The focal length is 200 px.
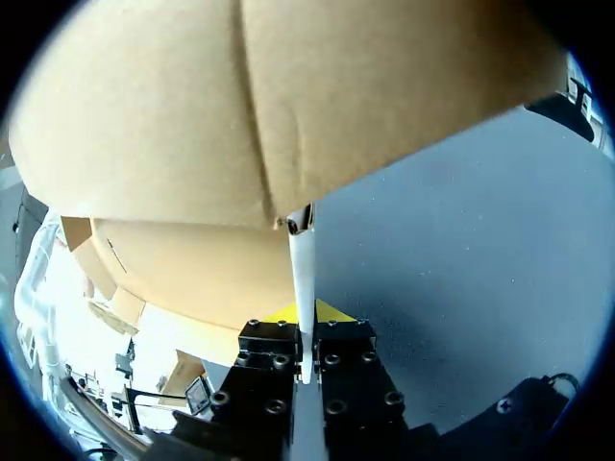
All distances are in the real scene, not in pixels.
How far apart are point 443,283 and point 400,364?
0.085 metres

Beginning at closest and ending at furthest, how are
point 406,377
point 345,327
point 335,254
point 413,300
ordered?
point 345,327, point 406,377, point 413,300, point 335,254

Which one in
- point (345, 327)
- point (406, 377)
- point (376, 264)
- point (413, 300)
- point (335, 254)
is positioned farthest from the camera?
point (335, 254)

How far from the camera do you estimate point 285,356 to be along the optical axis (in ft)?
0.211

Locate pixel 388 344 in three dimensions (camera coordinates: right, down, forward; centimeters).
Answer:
(7.3, 10.5, 15.6)

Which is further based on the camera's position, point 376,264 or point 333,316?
point 376,264

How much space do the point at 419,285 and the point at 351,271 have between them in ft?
0.257

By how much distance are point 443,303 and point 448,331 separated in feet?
0.092

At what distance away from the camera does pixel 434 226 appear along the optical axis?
18.8 cm

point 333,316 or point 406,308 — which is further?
point 406,308

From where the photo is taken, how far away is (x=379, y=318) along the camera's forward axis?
175 mm

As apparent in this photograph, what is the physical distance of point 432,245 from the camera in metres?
0.180

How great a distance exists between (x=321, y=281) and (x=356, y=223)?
0.276ft

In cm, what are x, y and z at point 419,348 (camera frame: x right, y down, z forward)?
(9.7, 10.4, 13.8)

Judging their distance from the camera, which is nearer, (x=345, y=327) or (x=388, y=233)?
(x=345, y=327)

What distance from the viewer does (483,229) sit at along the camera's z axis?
15.1cm

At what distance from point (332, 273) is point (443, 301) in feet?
0.423

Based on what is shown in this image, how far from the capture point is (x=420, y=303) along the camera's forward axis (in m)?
0.160

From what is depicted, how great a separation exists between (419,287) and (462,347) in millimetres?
75

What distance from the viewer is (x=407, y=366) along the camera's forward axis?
13.5 cm

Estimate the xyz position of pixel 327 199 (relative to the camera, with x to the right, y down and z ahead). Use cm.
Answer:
(2.6, -4.7, 30.1)

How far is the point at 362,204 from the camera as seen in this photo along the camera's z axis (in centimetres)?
25.8

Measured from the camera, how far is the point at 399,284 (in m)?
0.181
